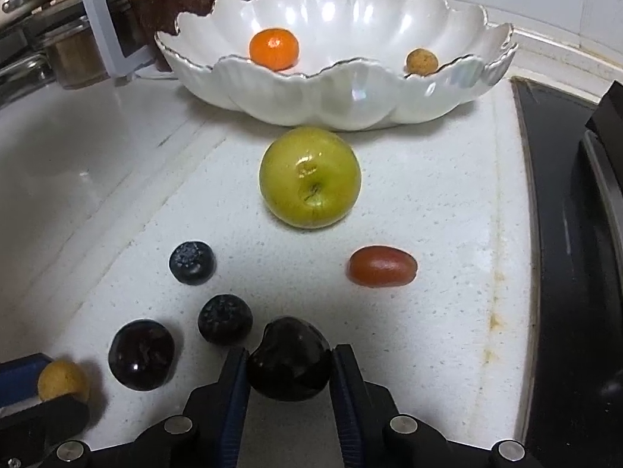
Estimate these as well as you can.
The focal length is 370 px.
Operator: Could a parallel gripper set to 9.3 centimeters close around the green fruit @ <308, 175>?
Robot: yes
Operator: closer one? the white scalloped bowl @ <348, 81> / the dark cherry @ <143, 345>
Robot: the dark cherry
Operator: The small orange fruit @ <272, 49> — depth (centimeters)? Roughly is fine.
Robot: 28 centimeters
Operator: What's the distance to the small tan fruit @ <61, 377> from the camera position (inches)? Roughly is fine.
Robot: 5 inches
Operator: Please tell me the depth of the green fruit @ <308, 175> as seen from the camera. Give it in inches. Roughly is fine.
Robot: 6 inches
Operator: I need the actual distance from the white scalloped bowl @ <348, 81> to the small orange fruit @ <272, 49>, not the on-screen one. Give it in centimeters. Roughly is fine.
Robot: 15 centimeters
